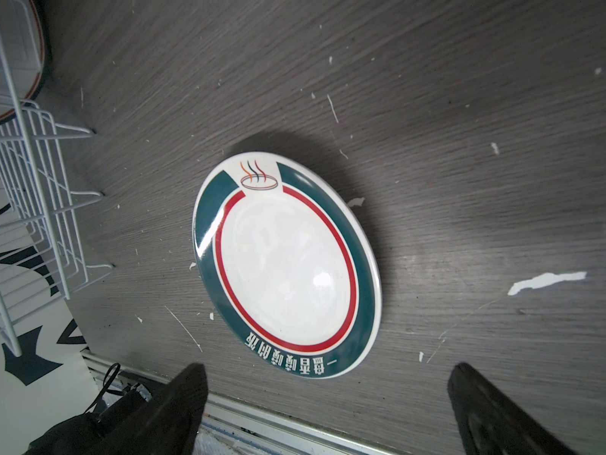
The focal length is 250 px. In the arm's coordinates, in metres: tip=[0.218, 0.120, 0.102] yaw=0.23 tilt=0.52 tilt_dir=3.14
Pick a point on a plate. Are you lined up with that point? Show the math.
Plate: pixel (286, 262)
Going straight down, the gripper lands at: (401, 268)
Error right in the picture: about -0.091 m
Error up in the picture: about -0.016 m (as if seen from straight overhead; perspective puts the point's pixel above the landing spot)
Picture right, in the arm's axes = (cos(yaw), sin(yaw)) = (cos(0.23), sin(0.23)) = (0.974, 0.228)
Picture up, in the arm's axes = (-sin(yaw), cos(yaw)) = (-0.228, 0.974)
Move = error right * picture right + error up * picture up = -0.091 * (0.974, 0.228) + (-0.016) * (-0.228, 0.974) = (-0.085, -0.036) m
Target = tip + move = (0.218, 0.120) + (-0.085, -0.036) = (0.133, 0.084) m
Length of the move = sqrt((-0.085)^2 + (-0.036)^2) = 0.092 m
Lined up (within 0.02 m)? 0.092 >= 0.02, so no
